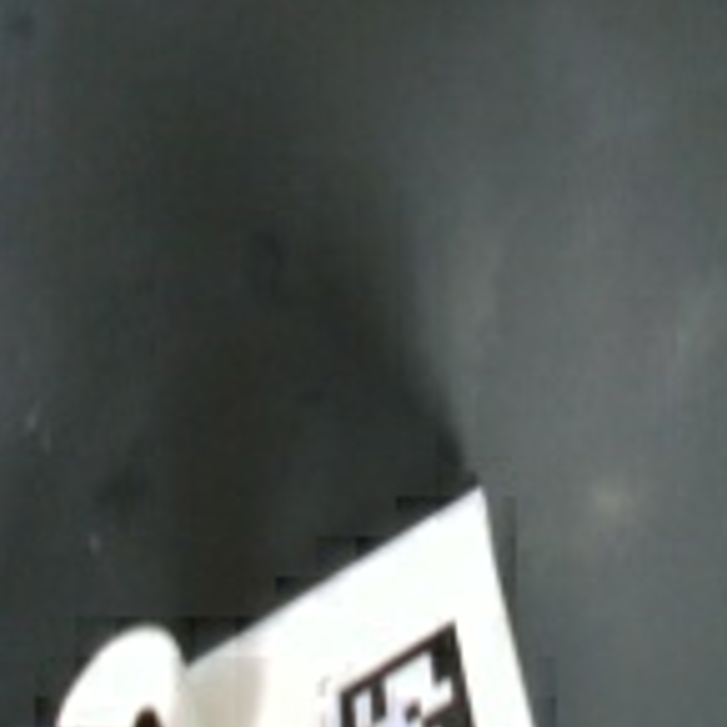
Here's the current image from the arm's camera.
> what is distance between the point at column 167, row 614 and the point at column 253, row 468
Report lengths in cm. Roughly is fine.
2 centimetres
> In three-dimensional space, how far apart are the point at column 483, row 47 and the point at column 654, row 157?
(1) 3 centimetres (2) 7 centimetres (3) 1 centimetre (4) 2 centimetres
(1) 3 centimetres
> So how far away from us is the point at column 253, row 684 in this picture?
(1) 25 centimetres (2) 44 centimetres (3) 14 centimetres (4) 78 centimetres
(3) 14 centimetres
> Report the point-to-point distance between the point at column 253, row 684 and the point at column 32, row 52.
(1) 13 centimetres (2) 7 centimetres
(2) 7 centimetres
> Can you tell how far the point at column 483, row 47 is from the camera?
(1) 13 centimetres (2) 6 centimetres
(1) 13 centimetres
